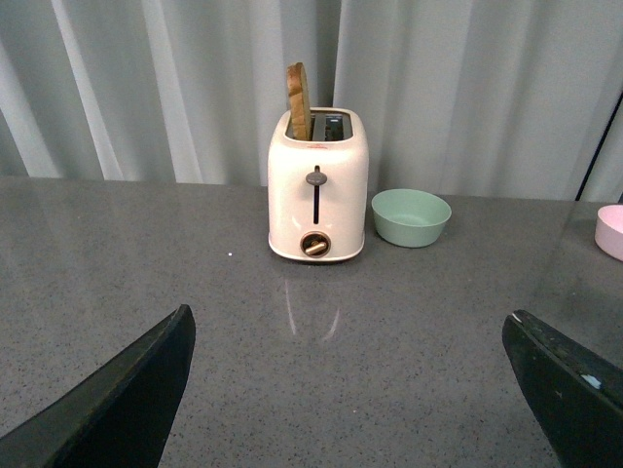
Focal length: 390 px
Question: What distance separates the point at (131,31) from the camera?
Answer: approx. 64.1 centimetres

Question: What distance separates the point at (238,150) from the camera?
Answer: approx. 76.0 centimetres

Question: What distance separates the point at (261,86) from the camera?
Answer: approx. 65.7 centimetres

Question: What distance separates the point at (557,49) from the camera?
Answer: approx. 59.6 centimetres

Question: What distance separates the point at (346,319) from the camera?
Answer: approx. 45.1 centimetres

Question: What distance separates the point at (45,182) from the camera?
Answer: approx. 78.8 centimetres

